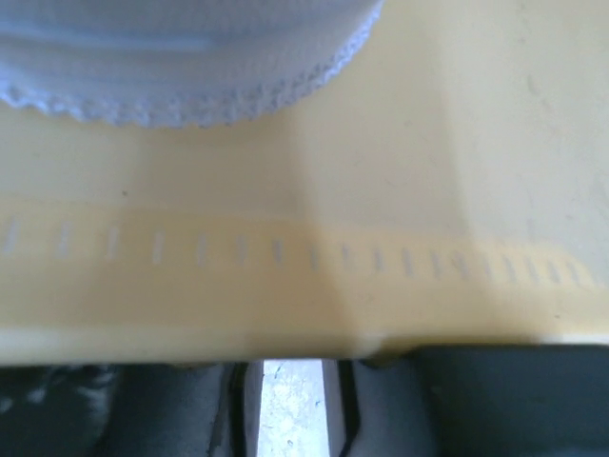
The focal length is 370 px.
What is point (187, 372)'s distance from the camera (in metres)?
0.042

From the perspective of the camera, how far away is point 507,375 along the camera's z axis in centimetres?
3.3

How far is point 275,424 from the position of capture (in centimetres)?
18.7

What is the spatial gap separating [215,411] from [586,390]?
4.5cm

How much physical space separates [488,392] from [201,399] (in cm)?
3.4

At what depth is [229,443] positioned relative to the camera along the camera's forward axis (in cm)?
6.8

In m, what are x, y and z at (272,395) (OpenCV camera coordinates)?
(-0.016, 0.084, 0.190)

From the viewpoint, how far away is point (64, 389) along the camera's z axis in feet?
0.100

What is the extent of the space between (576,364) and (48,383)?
46 millimetres

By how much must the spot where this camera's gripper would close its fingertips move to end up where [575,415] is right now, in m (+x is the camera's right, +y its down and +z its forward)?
(0.026, -0.005, -0.118)

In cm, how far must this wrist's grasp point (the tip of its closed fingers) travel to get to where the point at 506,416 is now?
12.0

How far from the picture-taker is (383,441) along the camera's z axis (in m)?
0.061

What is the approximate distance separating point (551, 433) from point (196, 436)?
46 millimetres

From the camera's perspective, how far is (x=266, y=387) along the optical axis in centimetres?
19.0

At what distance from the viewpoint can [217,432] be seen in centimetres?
6.1

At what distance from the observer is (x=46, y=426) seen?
0.029m

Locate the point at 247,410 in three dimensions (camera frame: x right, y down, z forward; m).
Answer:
(-0.014, 0.045, 0.093)

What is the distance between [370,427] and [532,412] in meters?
0.039

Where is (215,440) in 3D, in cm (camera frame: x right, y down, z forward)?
(-1.5, 3.6, 6.3)
